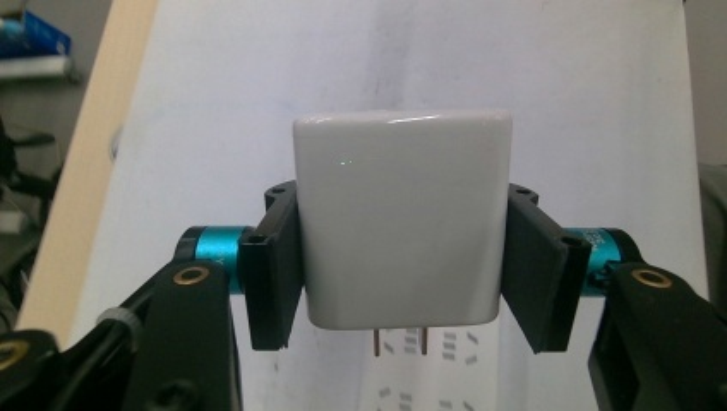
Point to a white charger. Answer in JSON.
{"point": [403, 226]}
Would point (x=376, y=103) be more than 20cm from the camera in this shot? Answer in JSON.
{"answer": true}
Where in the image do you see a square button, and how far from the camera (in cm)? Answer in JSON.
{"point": null, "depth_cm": null}
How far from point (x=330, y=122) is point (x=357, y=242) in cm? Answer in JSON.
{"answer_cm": 2.7}
